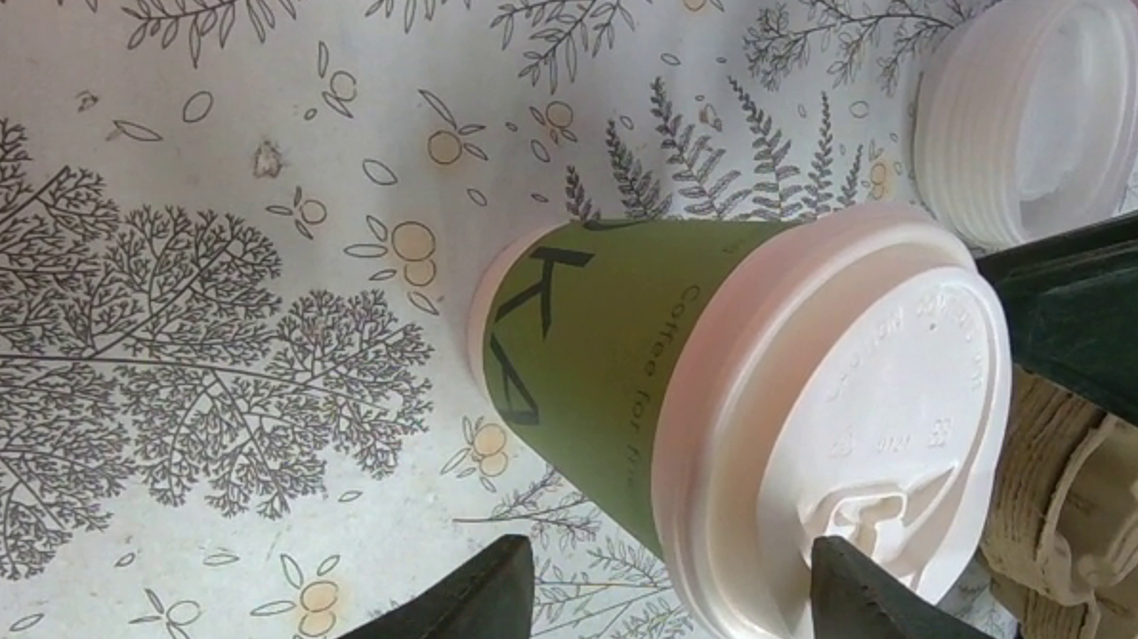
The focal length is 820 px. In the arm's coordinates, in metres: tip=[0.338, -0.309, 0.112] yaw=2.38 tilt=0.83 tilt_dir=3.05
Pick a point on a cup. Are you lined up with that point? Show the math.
Cup: pixel (745, 369)
Spot straight below the gripper: (673, 543)
Gap right in the picture ≈ 0.004 m
Gap up in the picture ≈ 0.035 m
Picture right, in the arm's axes = (cos(yaw), sin(yaw)) = (cos(2.38), sin(2.38)) = (-0.724, 0.690)
Picture up, in the arm's axes = (-sin(yaw), cos(yaw)) = (-0.690, -0.724)
Move = gap right × picture right + gap up × picture up = 0.004 × (-0.724, 0.690) + 0.035 × (-0.690, -0.724) = (-0.027, -0.023) m
Target = tip + move = (0.338, -0.309) + (-0.027, -0.023) = (0.311, -0.332) m
Distance to move = √((-0.027)² + (-0.023)²) = 0.035 m
Lined up (within 0.02 m)? 0.035 ≥ 0.02, so no
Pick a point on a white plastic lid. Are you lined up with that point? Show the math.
White plastic lid: pixel (1033, 96)
Spot straight below the gripper: (673, 543)
Gap right in the picture ≈ 0.211 m
Gap up in the picture ≈ 0.076 m
Picture right, in the arm's axes = (cos(yaw), sin(yaw)) = (cos(2.38), sin(2.38)) = (-0.724, 0.690)
Picture up, in the arm's axes = (-sin(yaw), cos(yaw)) = (-0.690, -0.724)
Move = gap right × picture right + gap up × picture up = 0.211 × (-0.724, 0.690) + 0.076 × (-0.690, -0.724) = (-0.205, 0.091) m
Target = tip + move = (0.338, -0.309) + (-0.205, 0.091) = (0.133, -0.218) m
Distance to move = √((-0.205)² + 0.091²) = 0.224 m
Lined up (within 0.02 m)? 0.224 ≥ 0.02, so no
